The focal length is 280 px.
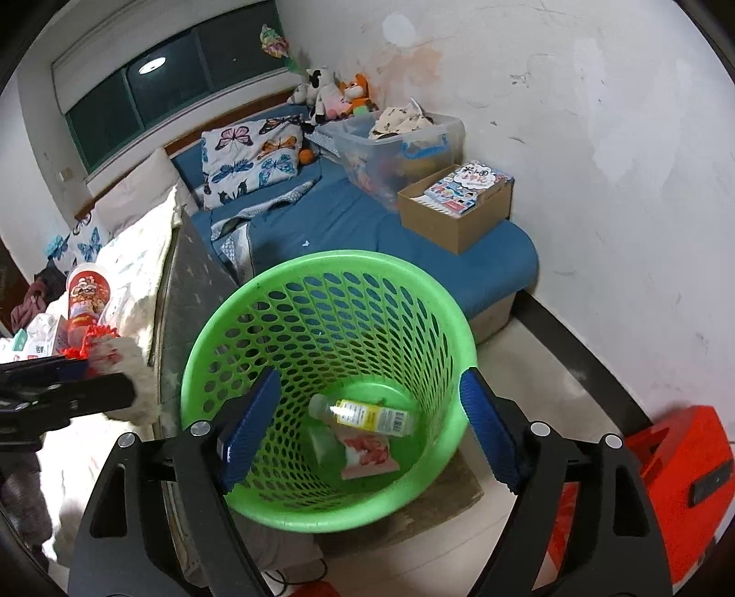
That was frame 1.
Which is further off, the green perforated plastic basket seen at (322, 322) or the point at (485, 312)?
point at (485, 312)

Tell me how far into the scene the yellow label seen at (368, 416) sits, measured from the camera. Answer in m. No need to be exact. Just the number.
0.36

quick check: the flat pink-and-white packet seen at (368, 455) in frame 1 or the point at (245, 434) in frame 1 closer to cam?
point at (245, 434) in frame 1

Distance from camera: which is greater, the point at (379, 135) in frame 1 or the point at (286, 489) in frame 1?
point at (379, 135) in frame 1

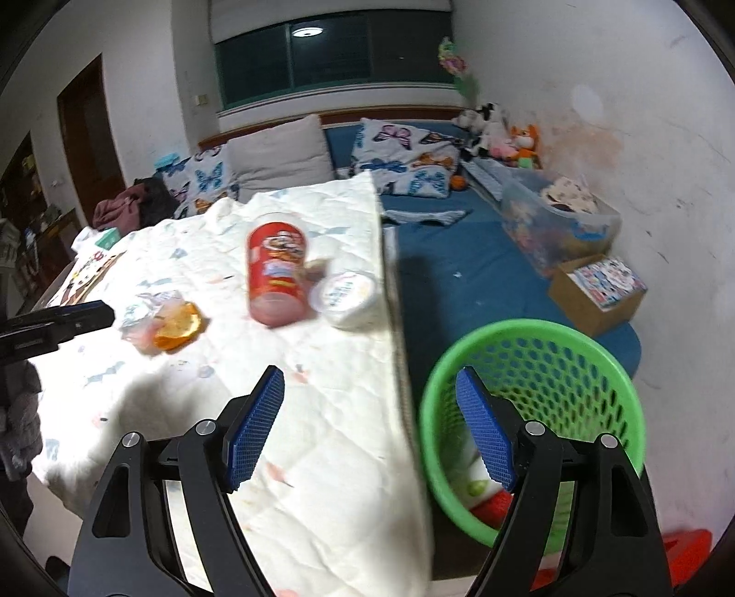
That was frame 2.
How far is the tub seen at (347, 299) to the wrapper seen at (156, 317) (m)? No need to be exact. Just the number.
0.23

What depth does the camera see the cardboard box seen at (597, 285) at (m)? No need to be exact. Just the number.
0.62

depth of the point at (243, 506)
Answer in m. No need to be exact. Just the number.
0.15

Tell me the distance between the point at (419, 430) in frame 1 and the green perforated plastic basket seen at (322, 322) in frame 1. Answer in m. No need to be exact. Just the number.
0.20

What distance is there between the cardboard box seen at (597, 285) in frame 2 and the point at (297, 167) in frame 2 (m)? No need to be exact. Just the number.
1.49

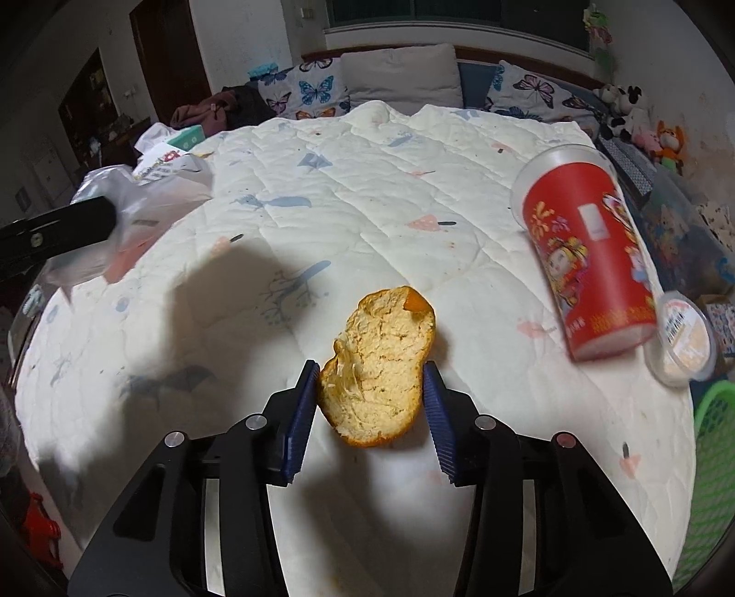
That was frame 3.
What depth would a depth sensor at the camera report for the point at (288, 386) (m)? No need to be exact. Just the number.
0.14

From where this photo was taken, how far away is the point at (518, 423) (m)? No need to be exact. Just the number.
0.12

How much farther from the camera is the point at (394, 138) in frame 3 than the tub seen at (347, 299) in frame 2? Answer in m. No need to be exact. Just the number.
0.05

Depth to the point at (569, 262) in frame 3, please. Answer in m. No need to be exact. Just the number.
0.12

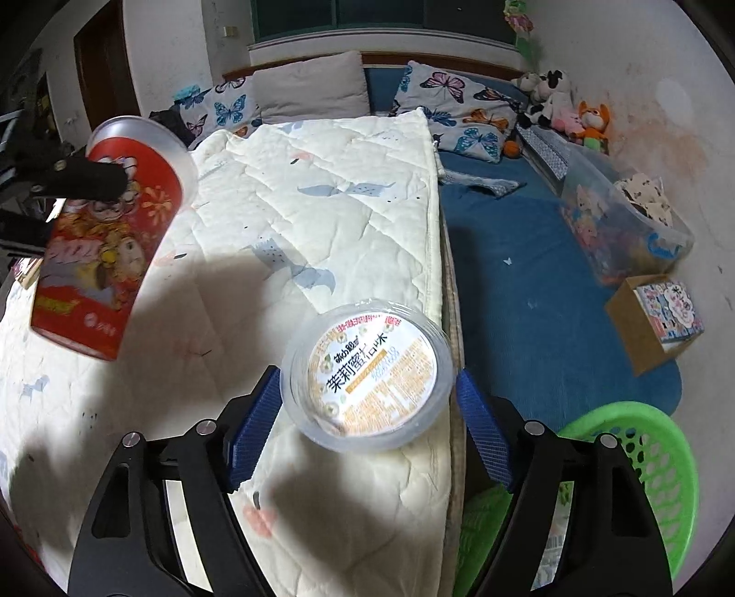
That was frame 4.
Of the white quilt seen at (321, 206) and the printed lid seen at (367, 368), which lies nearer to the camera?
printed lid

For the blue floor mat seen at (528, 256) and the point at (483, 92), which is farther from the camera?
point at (483, 92)

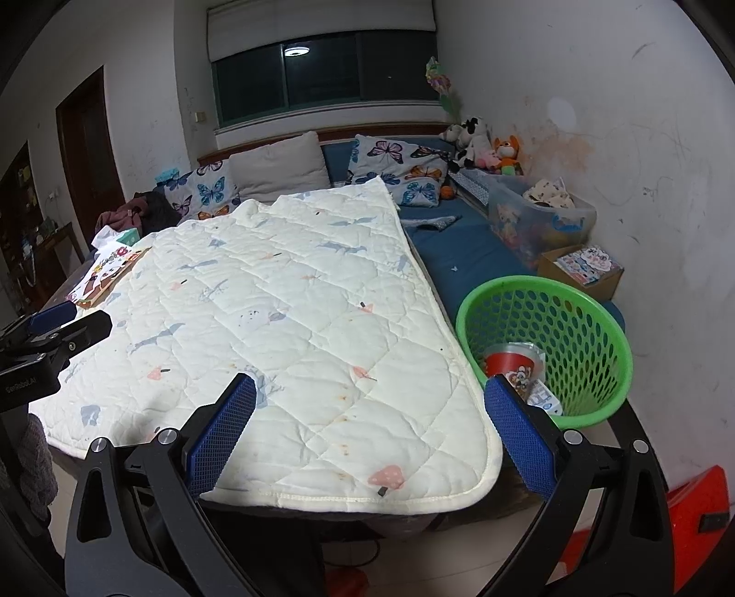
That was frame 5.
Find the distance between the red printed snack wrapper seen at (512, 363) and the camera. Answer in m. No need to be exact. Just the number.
0.35

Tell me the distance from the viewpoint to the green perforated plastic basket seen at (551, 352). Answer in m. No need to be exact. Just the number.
0.43

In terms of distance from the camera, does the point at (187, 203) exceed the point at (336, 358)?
Yes.

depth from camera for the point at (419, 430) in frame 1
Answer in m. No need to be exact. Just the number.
0.36

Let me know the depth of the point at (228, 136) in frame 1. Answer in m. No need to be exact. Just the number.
1.23

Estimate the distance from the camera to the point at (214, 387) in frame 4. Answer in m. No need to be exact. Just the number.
0.14

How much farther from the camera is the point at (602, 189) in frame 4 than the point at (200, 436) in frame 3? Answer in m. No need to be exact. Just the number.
0.39

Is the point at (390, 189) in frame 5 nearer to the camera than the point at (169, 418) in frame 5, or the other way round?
point at (169, 418) in frame 5

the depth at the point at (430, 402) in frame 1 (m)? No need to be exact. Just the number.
0.32

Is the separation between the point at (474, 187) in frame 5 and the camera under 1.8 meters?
Yes.

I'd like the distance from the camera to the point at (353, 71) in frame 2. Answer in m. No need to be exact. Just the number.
1.82

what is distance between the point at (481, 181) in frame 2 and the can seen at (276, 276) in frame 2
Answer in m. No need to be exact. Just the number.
1.30

